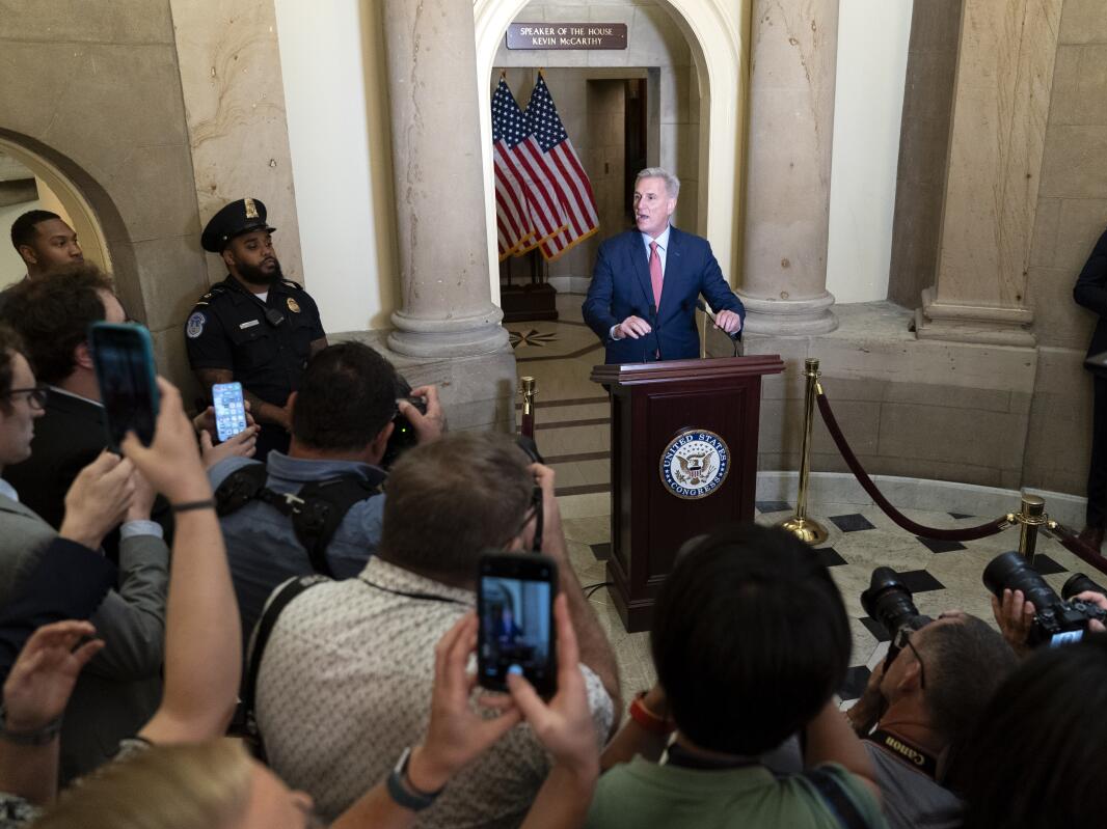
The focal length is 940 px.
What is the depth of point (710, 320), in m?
4.941
